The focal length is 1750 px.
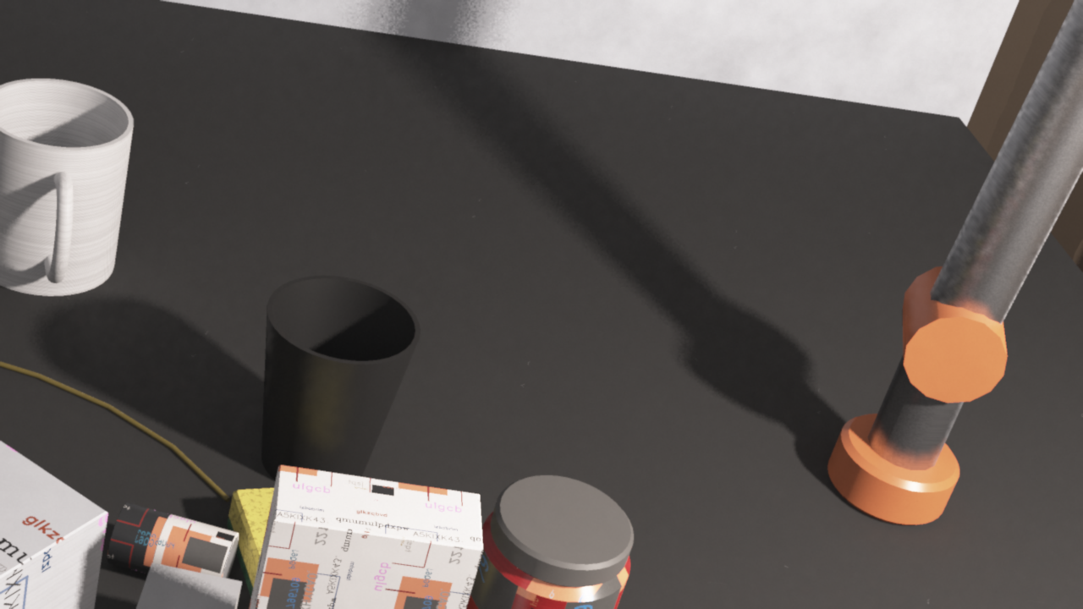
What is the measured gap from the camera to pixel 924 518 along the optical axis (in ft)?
3.708

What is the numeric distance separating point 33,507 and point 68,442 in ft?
0.807

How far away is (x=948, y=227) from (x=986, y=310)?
0.475 metres

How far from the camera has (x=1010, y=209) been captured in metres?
1.027

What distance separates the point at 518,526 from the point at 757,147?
773 mm

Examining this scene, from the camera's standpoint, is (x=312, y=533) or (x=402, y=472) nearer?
(x=312, y=533)

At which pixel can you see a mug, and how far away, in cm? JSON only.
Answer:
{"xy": [60, 184], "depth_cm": 105.6}

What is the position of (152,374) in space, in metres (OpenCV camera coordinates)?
(-0.238, 0.043, 1.074)

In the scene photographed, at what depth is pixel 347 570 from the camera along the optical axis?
0.750 meters

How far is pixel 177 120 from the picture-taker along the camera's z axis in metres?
1.350

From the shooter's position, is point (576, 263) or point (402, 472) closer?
point (402, 472)

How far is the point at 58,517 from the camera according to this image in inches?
29.88

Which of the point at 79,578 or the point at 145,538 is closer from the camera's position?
the point at 79,578

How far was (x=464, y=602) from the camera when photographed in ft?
2.510

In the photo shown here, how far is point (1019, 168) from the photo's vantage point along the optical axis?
101.7cm

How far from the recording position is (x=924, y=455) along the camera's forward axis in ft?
3.675

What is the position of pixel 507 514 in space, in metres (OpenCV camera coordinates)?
(-0.017, 0.104, 0.870)

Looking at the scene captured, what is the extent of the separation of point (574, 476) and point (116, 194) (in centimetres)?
34.0

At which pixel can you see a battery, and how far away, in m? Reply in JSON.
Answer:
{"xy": [170, 543], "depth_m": 0.909}
